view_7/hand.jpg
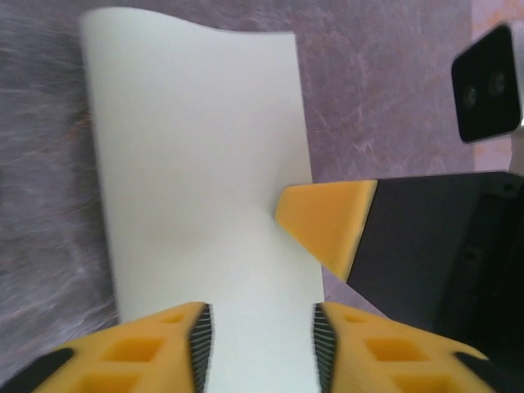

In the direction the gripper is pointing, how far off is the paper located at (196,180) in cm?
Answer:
about 7.3 centimeters
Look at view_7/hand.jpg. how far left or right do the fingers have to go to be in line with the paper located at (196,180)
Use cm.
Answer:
3.2 centimeters to the left
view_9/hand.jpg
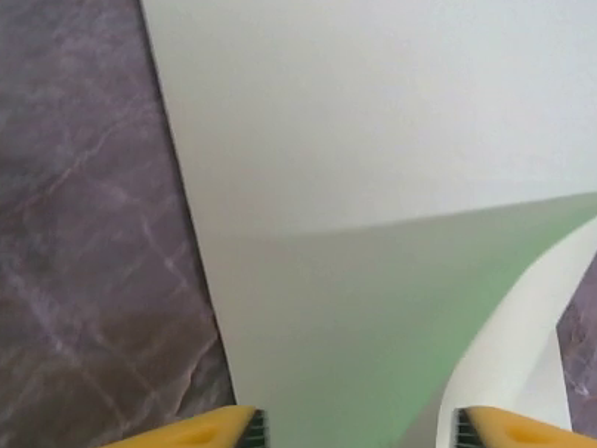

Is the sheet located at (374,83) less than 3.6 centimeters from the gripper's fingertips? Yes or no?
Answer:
no
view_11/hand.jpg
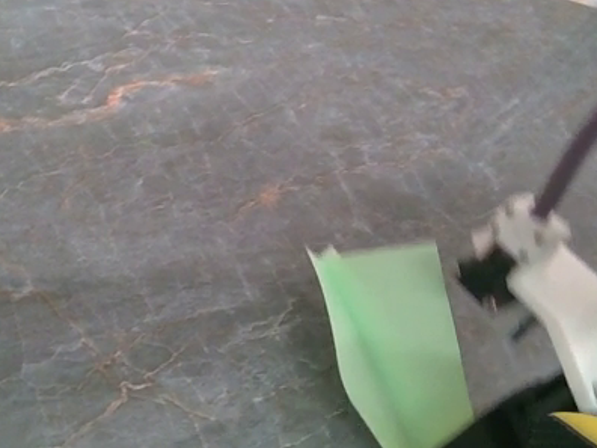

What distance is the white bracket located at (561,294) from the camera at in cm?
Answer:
about 21.3 centimeters
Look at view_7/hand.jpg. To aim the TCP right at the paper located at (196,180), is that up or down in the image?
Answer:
up
